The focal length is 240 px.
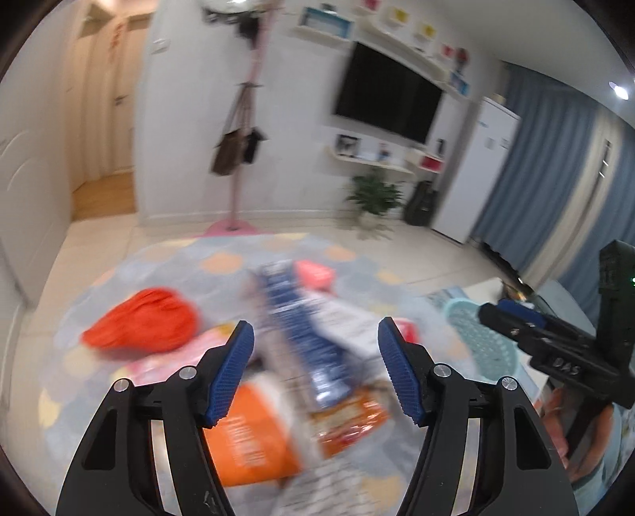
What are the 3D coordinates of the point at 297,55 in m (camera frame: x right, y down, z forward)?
(-0.130, -1.348, 1.161)

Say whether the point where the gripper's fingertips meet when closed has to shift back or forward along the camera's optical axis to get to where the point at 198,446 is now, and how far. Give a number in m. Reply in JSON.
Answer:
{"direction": "back", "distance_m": 0.088}

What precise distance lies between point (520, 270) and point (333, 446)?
9.706 feet

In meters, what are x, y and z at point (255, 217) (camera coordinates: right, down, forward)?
(-0.483, -0.351, 1.842)

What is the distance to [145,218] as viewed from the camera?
1.435 metres

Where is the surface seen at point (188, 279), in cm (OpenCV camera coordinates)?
(-16.9, 2.1, 28.8)

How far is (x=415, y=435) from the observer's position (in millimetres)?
196

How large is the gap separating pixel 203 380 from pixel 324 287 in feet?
0.682

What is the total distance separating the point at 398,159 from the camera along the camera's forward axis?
6.748 ft

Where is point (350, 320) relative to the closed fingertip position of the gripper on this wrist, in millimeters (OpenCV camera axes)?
(29, 16, 80)

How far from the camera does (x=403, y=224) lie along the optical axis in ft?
8.172

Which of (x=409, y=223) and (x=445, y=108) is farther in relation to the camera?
(x=409, y=223)

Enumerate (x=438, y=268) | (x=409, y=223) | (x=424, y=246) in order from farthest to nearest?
(x=409, y=223) > (x=424, y=246) > (x=438, y=268)

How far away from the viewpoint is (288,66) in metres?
1.197

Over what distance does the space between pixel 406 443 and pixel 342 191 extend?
6.611ft

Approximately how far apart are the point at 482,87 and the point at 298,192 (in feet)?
8.231

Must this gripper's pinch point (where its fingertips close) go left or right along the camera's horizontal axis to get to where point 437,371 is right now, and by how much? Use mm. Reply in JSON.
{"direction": "right", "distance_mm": 42}

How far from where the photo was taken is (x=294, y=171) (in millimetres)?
1740

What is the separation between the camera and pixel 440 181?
8.019ft

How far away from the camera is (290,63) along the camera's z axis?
3.886 ft

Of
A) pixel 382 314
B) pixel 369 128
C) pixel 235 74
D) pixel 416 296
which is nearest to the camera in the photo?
pixel 382 314

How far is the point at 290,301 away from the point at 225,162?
4.114 ft

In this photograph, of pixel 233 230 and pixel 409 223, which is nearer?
pixel 233 230

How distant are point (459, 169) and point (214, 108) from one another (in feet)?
7.587

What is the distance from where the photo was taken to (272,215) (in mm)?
1897

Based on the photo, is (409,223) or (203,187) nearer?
(203,187)

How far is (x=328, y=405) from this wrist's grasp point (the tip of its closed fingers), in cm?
7.3
